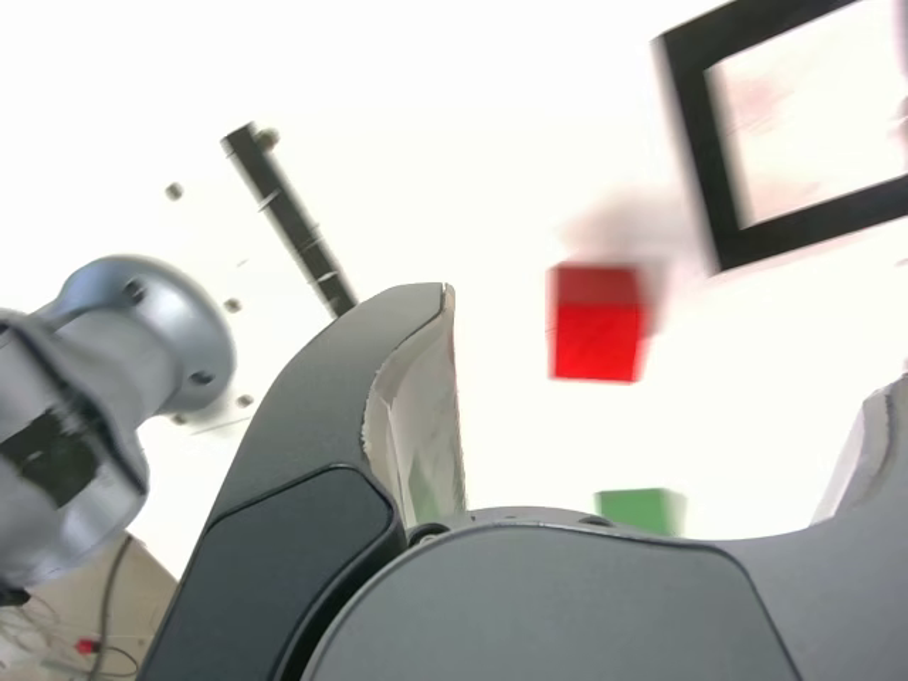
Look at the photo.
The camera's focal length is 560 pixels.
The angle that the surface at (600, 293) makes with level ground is 90 degrees.
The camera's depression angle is 57 degrees.
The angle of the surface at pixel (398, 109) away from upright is 90 degrees.
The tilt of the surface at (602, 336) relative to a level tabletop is 0 degrees.
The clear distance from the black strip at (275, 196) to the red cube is 106mm.
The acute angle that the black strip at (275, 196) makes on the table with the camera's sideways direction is 63 degrees.
